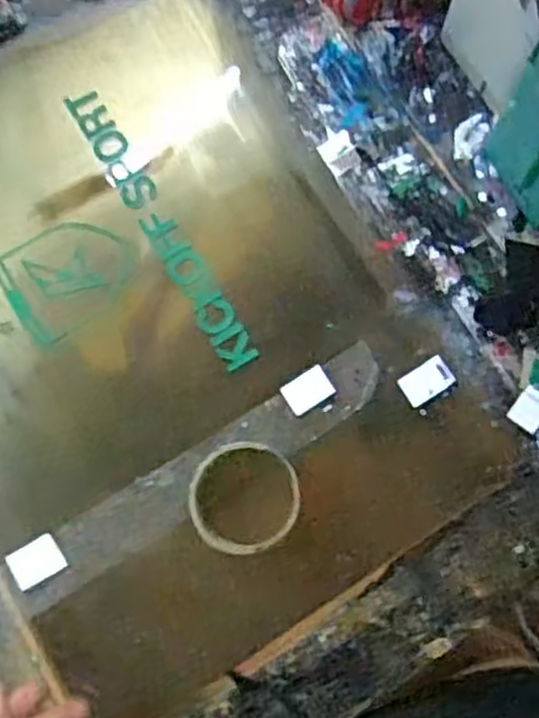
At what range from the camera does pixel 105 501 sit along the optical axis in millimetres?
637

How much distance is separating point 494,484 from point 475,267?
0.610 ft

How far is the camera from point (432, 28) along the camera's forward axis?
66.6 centimetres

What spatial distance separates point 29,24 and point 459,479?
0.575m

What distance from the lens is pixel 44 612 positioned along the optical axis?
623 mm

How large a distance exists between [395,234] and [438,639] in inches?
13.33

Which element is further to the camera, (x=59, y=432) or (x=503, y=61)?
(x=59, y=432)

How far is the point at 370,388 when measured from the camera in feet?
2.081

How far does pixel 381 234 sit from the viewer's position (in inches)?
26.10

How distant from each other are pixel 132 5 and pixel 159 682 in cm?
60.3

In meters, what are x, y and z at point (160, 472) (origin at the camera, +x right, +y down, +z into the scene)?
(-0.089, 0.093, 0.639)

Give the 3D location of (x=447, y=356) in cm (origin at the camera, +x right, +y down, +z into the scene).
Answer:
(15.4, -0.3, 64.1)

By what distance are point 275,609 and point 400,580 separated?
103mm

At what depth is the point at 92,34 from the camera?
709 millimetres

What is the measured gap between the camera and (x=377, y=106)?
0.677 m

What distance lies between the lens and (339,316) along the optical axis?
0.657 m

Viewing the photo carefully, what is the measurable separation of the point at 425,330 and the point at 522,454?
5.17 inches

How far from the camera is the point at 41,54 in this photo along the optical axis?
0.705m

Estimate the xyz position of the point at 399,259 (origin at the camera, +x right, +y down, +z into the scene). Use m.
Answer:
(0.116, -0.089, 0.658)

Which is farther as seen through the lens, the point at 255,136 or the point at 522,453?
the point at 255,136
